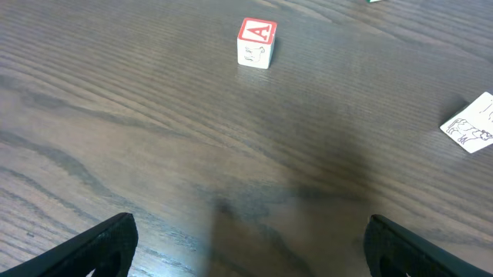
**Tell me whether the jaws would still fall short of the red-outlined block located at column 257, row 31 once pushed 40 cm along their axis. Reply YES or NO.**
NO.

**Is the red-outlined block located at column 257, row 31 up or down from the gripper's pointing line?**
Up.

